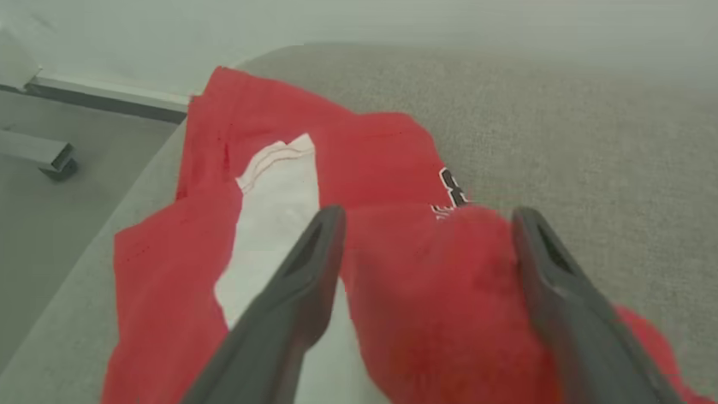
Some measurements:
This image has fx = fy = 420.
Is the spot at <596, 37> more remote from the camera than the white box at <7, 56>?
no
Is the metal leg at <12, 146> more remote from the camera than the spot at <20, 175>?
no
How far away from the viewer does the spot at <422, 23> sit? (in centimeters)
40.9 centimeters
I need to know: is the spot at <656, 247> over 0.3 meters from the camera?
no
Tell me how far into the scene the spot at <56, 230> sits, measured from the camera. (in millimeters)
707 millimeters
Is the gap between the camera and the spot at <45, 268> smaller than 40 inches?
yes
